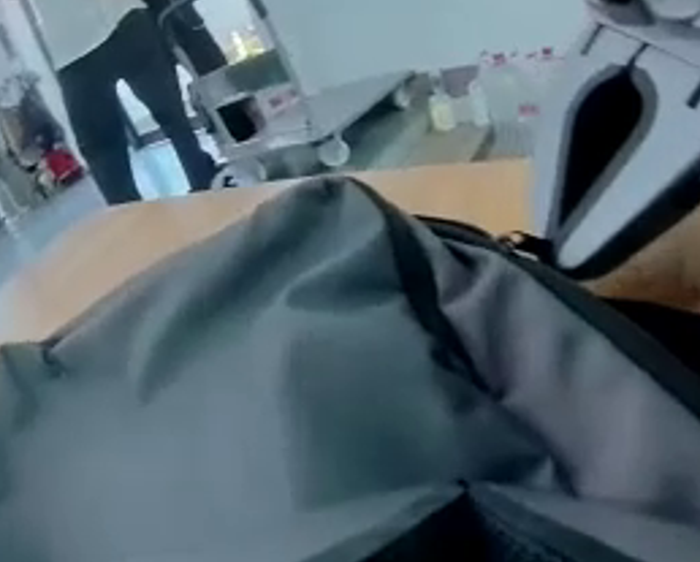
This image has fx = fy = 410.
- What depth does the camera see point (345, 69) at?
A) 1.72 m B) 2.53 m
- B
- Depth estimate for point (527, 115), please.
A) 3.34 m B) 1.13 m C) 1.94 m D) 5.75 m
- C
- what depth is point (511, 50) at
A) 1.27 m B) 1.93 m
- B
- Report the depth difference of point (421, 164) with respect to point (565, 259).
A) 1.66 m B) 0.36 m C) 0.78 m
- A
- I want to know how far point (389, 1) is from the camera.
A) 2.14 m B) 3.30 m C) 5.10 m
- A
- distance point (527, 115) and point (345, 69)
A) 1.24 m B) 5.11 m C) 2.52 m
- A
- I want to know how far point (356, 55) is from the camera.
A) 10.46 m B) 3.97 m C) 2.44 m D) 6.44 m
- C
